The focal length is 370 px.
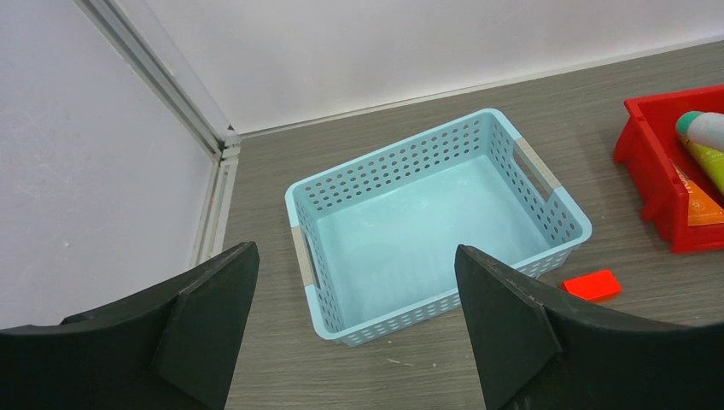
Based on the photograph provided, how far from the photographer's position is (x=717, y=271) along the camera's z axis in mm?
389

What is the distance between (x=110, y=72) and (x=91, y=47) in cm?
3.5

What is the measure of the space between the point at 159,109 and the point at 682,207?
70.2cm

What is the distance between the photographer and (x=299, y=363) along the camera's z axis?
0.437m

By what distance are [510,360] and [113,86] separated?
0.597 meters

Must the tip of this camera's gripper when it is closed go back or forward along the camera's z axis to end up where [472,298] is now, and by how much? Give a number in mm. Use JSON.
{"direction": "back", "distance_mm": 23}

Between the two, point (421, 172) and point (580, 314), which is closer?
point (580, 314)

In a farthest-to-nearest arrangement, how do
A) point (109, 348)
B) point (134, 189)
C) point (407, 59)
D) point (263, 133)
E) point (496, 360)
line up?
point (263, 133), point (407, 59), point (134, 189), point (496, 360), point (109, 348)

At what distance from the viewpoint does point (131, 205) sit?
50.6 centimetres

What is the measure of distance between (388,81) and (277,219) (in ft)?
0.966

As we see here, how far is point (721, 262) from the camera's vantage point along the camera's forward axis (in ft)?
1.289

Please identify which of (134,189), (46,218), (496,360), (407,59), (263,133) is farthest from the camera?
(263,133)

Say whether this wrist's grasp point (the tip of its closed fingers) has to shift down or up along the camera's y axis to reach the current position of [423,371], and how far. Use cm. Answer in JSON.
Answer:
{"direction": "down", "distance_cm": 16.3}

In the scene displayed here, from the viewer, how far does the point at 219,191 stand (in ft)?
2.097

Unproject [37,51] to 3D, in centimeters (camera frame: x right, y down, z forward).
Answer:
(-36.3, -17.3, 41.0)

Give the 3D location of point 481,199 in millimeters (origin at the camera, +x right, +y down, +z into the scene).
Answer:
(162, -9, 496)

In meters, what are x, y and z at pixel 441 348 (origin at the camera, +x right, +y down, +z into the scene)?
(0.089, 0.159, 0.411)

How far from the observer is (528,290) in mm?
92

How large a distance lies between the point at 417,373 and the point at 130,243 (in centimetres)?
40.7

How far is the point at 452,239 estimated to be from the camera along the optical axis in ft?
1.558

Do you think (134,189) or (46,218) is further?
(134,189)

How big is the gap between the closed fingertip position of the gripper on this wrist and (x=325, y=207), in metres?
0.377

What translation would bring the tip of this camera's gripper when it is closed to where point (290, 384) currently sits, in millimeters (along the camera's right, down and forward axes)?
(-79, 189, 277)

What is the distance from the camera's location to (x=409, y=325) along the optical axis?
425 millimetres

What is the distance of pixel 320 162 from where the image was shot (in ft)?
1.991

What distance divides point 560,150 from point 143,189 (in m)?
0.596

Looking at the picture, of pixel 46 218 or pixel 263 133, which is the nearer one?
pixel 46 218
